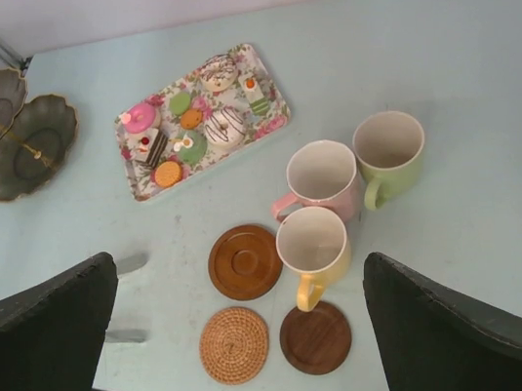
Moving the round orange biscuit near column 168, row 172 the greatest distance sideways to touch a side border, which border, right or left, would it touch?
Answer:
Right
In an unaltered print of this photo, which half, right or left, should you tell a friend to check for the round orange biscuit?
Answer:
Left
